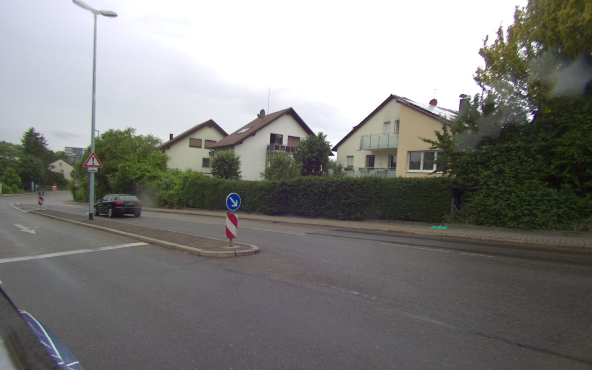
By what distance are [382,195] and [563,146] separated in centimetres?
672

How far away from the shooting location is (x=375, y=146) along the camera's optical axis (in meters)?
25.7

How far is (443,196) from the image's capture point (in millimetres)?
12876

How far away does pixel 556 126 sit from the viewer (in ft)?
36.7

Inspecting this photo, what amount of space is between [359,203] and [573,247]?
8169 millimetres

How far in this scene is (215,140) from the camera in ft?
166

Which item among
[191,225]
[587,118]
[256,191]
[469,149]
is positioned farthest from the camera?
[256,191]

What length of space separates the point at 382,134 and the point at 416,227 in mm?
15056

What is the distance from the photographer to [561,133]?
10.9 meters

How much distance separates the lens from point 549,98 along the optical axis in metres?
11.7

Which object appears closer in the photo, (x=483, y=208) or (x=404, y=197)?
(x=483, y=208)

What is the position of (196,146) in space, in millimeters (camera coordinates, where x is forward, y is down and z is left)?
(49120, -5735, 15111)

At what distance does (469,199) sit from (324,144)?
17258mm

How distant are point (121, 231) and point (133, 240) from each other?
2.12 meters

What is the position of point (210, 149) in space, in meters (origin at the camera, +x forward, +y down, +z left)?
(42.68, -4.68, 11.28)

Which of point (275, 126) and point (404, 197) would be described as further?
point (275, 126)

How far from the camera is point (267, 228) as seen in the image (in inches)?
551

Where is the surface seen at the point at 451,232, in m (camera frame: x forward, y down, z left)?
(11.50, 1.78, -6.00)

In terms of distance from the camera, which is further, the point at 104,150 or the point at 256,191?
the point at 104,150

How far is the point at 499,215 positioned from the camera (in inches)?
457

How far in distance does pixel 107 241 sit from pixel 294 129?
32.2m

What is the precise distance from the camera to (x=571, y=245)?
29.0 feet

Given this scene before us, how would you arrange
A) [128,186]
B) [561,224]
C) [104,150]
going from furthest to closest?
[104,150] > [128,186] > [561,224]
